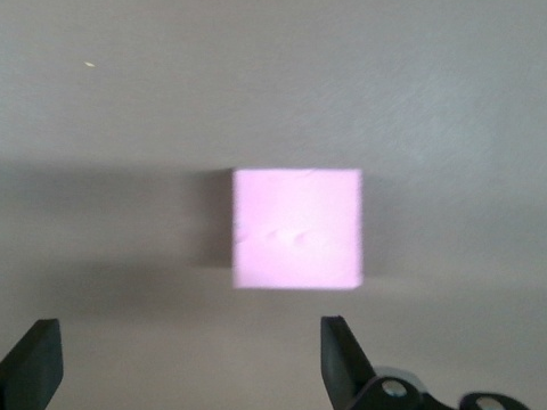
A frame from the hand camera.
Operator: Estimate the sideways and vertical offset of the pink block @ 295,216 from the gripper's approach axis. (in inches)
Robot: right: 1.9 inches, up: 1.0 inches
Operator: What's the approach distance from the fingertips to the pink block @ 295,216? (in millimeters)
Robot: 62 millimeters
